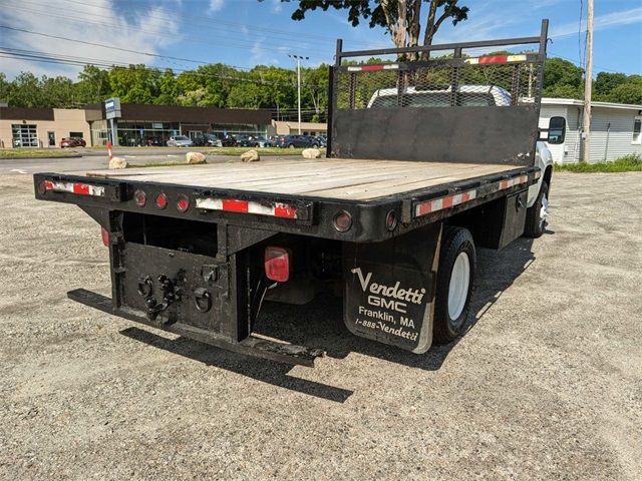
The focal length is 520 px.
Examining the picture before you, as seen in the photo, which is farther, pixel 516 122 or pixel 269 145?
pixel 269 145

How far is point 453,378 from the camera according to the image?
3.64 m

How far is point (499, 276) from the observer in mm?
6316

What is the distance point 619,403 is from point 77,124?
81804mm

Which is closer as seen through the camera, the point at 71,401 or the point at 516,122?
the point at 71,401

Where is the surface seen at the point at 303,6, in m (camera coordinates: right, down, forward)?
(-0.57, -7.60, 16.83)

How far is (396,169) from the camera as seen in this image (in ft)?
16.3

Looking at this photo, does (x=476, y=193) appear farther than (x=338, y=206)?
Yes

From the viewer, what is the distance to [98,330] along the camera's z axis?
14.4ft

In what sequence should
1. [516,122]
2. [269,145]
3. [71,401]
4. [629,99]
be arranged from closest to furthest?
1. [71,401]
2. [516,122]
3. [269,145]
4. [629,99]

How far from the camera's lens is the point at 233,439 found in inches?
113

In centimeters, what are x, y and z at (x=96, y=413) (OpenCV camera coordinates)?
(-135, 104, 312)

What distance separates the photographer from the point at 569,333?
4.51 metres

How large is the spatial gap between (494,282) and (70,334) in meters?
4.48

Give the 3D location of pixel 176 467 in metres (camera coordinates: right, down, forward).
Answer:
(-0.73, 1.15, 2.63)

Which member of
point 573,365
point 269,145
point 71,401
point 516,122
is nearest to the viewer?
point 71,401

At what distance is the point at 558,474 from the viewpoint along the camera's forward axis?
261cm

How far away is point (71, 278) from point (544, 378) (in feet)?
16.2

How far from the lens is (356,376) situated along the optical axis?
144 inches

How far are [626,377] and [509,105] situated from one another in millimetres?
3365

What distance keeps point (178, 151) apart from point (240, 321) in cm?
4670

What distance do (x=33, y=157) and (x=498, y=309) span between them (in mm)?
34875

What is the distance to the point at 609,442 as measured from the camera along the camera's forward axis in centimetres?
289
